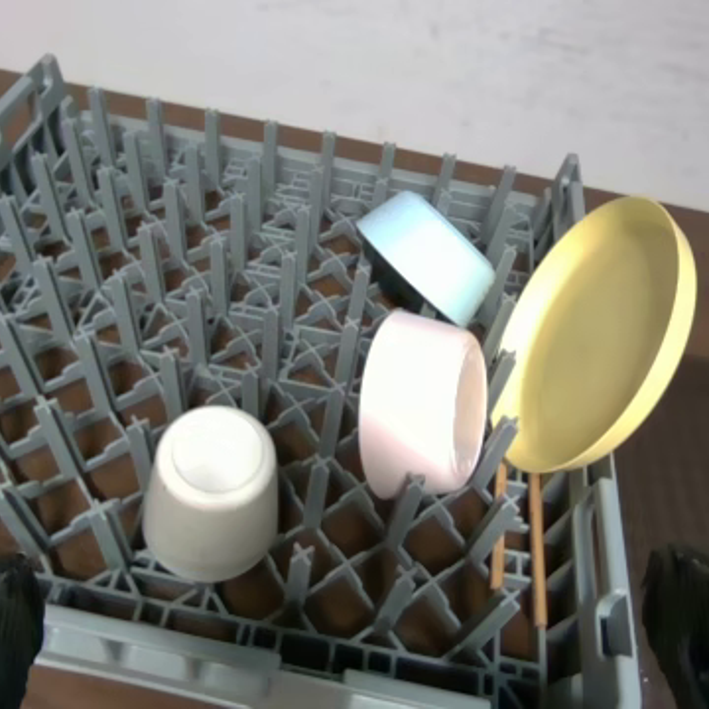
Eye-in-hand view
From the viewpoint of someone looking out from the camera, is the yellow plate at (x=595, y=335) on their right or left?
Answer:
right
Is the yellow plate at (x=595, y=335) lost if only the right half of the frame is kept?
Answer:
no
